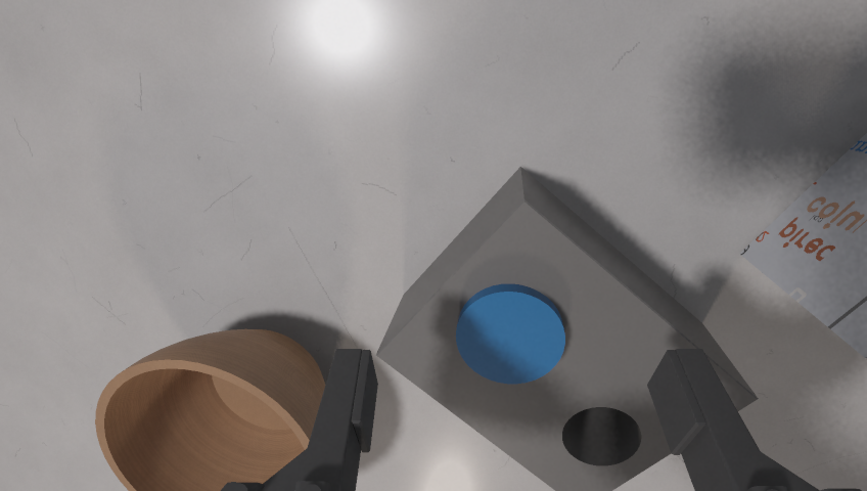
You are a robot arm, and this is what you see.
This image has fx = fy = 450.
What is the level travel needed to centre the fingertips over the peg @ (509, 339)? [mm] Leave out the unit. 14
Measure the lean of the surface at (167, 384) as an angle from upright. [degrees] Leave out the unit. 23
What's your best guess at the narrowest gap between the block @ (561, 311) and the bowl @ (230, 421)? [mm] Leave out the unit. 45
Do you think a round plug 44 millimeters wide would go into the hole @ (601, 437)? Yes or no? no
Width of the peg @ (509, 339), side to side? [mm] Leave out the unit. 38
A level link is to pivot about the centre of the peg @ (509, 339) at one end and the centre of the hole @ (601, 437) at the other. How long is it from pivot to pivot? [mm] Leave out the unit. 59
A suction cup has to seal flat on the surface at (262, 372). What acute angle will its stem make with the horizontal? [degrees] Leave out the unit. 9
